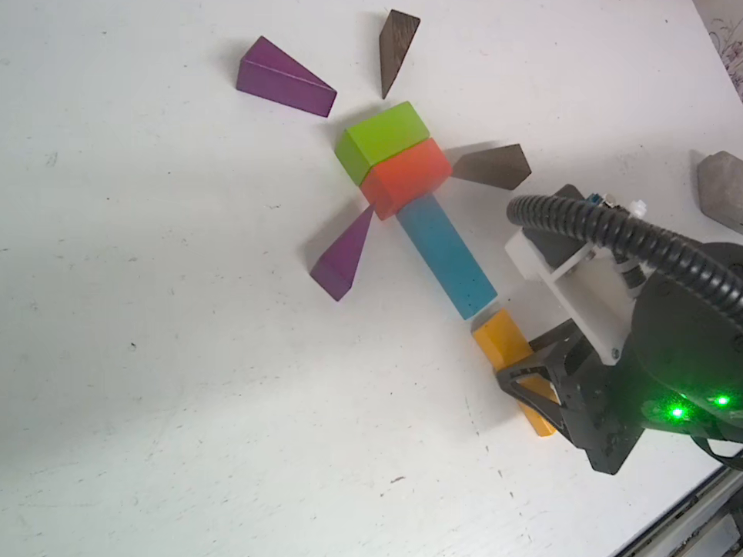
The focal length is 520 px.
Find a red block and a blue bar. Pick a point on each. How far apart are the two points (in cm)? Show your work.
Red block: at (406, 174), depth ≈ 36.7 cm
Blue bar: at (444, 263), depth ≈ 38.1 cm
Offset in the image plane ≈ 6.4 cm
Depth offset = 38.1 − 36.7 = 1.4 cm
Distance = √(offset in the image plane² + depth offset²) = √(6.4² + 1.4²) = 6.6 cm
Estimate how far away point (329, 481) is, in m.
0.313
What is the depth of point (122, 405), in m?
0.276
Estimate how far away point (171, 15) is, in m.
0.351
